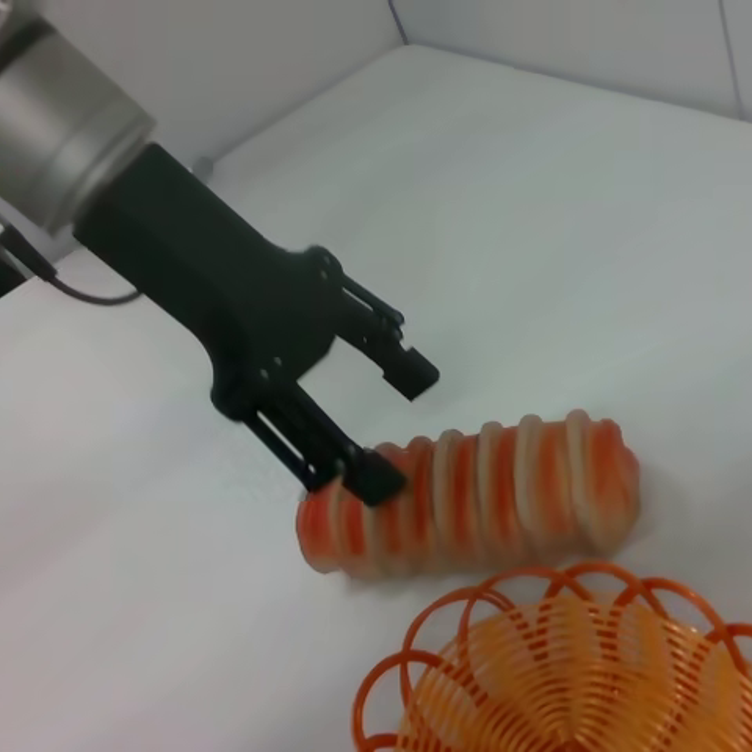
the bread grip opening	5.6 cm.
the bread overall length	13.8 cm.
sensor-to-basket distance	30.9 cm.
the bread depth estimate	35.2 cm.
